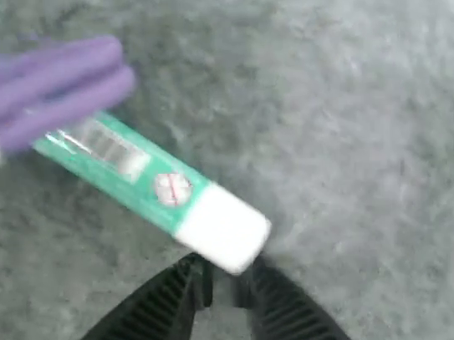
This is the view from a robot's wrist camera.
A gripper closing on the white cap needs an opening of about 23 millimetres.
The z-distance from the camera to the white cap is 108 millimetres.
